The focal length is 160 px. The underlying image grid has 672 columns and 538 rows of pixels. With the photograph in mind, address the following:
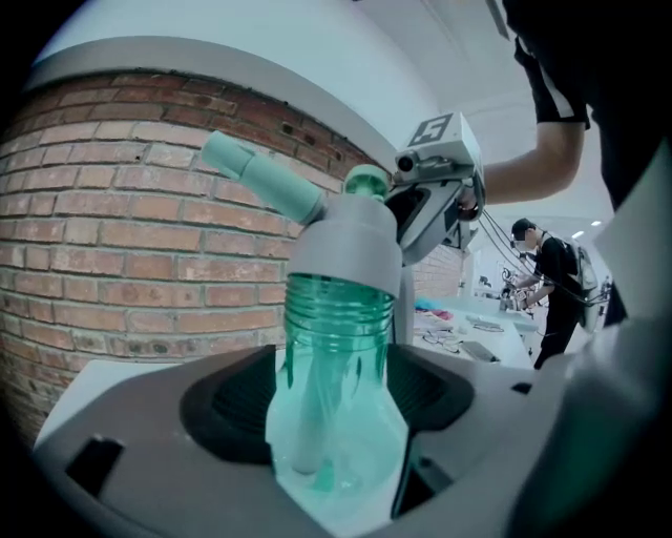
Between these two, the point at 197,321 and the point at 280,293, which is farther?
the point at 280,293

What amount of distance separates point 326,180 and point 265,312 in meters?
0.43

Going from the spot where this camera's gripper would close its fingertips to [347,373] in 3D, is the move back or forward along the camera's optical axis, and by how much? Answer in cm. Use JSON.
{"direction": "back", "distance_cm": 3.6}

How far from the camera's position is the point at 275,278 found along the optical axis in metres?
0.39

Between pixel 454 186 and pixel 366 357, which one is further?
pixel 454 186

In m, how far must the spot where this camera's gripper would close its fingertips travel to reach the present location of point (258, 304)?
0.32

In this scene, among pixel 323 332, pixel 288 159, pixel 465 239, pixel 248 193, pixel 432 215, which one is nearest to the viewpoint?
pixel 323 332

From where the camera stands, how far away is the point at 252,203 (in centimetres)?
33.5

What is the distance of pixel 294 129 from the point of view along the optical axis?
1.221 feet

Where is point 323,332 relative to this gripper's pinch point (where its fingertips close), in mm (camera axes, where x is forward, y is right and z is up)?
(-36, -13, 23)

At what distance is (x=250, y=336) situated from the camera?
0.35 meters

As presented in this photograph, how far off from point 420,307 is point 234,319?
36.21 inches

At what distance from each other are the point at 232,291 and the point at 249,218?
0.17 m

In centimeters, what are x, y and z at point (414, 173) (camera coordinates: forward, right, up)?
(15.4, 9.0, 10.9)

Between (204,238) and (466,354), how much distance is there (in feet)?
2.47

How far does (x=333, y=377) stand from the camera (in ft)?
0.24

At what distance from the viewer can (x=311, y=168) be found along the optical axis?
42.4cm

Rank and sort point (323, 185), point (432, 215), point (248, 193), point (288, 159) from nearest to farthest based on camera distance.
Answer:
point (432, 215)
point (248, 193)
point (288, 159)
point (323, 185)

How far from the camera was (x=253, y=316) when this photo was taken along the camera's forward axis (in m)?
0.35

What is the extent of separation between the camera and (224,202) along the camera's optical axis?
294 millimetres

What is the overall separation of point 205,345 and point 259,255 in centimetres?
24.6

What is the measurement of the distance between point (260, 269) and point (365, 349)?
13.66 inches

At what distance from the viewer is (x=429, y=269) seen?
112.2cm

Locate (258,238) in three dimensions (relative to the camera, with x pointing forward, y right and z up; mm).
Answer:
(353, -181, 76)

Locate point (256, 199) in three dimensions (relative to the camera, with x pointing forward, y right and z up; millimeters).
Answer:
(340, -188, 170)

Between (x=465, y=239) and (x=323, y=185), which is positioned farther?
(x=323, y=185)

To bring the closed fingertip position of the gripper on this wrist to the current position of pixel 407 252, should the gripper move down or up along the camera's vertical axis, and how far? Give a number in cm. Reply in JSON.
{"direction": "up", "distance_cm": 6.6}
